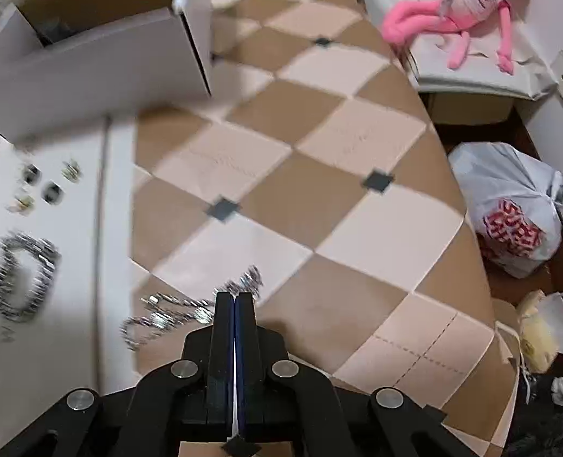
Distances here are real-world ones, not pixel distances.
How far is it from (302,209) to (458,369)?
111mm

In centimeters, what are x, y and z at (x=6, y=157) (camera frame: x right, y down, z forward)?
(-21.9, -5.6, 19.7)

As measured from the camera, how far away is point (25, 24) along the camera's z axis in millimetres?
194

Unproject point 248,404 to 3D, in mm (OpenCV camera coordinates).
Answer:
(-7, 42, 71)

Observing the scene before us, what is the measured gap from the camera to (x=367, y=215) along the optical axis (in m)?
0.164

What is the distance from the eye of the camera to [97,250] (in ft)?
0.550

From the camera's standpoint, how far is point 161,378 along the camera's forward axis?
71 mm

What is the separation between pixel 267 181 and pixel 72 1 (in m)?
0.240

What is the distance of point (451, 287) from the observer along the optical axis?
0.465 feet

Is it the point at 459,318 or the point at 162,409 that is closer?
the point at 162,409

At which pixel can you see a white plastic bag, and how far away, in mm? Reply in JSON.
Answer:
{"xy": [512, 206], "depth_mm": 448}

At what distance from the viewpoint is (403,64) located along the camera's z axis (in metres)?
0.532

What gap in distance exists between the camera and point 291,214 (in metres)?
0.169

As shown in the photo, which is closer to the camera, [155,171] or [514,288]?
[155,171]

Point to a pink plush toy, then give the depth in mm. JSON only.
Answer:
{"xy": [480, 6], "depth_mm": 485}

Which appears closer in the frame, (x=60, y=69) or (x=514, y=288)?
(x=60, y=69)

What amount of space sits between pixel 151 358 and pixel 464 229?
0.553ft

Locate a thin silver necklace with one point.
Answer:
(176, 314)

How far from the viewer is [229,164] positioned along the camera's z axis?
18.2 cm

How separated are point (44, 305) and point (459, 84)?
2.166 feet
